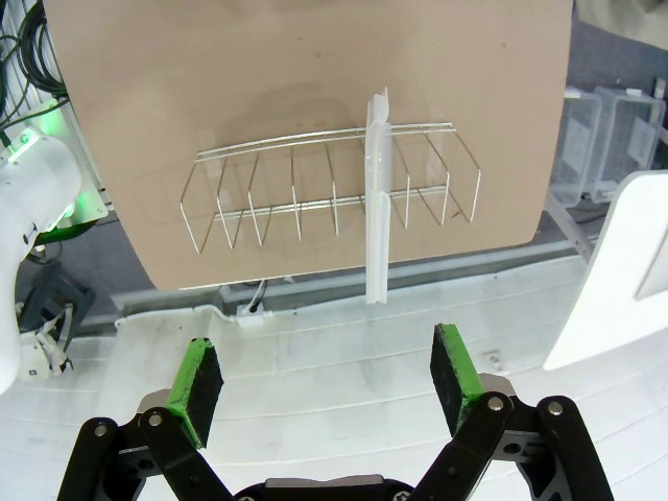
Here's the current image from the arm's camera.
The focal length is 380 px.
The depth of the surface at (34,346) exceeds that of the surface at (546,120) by 0.875 m.
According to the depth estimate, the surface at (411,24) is 0.336 m from the camera.
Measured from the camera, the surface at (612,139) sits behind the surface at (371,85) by 0.939 m.
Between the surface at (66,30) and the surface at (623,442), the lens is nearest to the surface at (66,30).
